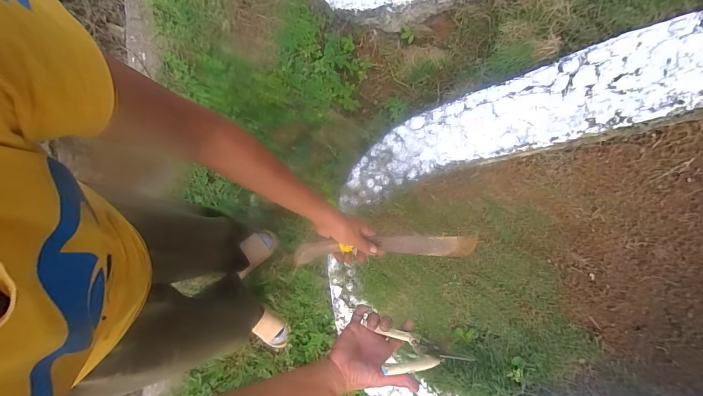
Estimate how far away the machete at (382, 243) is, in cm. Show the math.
Endpoints: (294, 253), (477, 243)
Actual span ≈ 33.2 cm
Span in pixels = √((477 − 294)² + (253 − 243)²) = 183 px
Focal length ≈ 330 px
Distance = focal length × actual span / span in pixels = 330 × 33.2 / 183 = 59.9 cm
